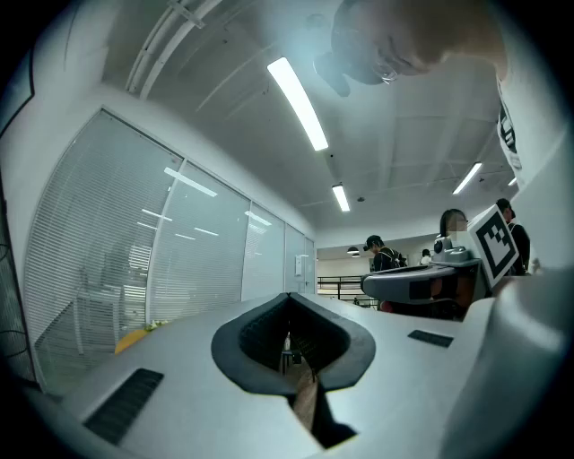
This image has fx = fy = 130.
Point 271,225 lies at roughly 2.63 meters from the camera.
Point 323,290 sits 5.64 meters from the camera.
The depth of point 211,227 is 1.51 meters.
distance from point 323,290 to point 395,203 is roughly 4.61 meters
The distance of point 211,227 from point 201,294 is about 0.79 meters.
The estimated depth of point 201,294 from the camera is 1.26 meters.
